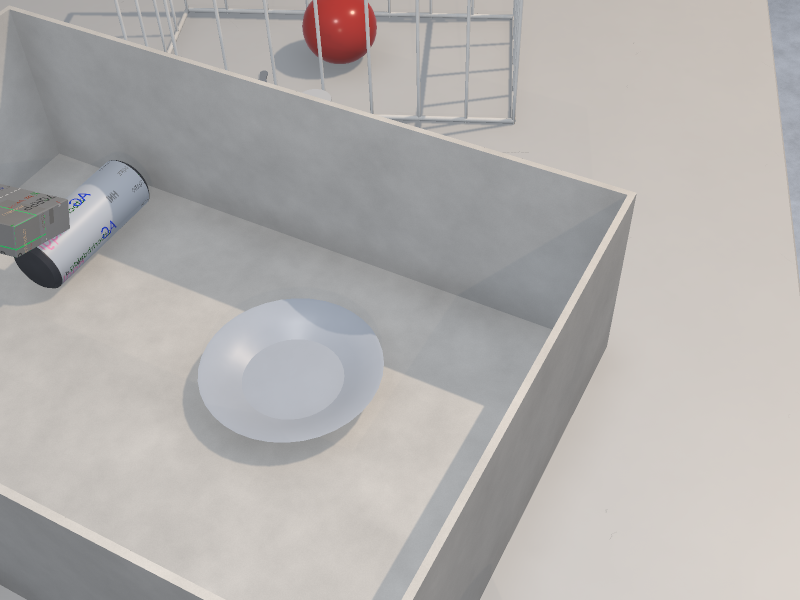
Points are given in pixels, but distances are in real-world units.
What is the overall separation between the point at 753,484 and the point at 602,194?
0.245m

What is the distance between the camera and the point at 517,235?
79.3cm

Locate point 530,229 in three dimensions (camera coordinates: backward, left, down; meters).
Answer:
(-0.782, -0.103, -0.056)

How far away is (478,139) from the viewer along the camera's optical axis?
3.399 ft

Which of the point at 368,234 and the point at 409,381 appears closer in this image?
the point at 409,381

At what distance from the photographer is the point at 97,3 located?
124.4 centimetres

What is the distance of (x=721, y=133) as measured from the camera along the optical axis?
1.033 m

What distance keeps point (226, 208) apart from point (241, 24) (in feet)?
1.139

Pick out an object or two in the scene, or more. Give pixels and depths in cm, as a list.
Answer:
- plate (290,370): 82.0 cm

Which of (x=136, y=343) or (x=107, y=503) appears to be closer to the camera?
(x=107, y=503)

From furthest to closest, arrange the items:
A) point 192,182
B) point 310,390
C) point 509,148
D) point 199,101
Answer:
1. point 509,148
2. point 192,182
3. point 199,101
4. point 310,390

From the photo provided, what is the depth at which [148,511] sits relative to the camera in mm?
736

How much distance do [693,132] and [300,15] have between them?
1.619ft

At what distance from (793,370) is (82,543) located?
1.875 feet

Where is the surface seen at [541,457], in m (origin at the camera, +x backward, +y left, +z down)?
(-0.721, -0.103, 0.114)

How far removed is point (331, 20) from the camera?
3.542ft

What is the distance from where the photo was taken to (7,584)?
69.1cm

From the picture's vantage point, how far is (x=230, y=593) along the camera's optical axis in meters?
0.690
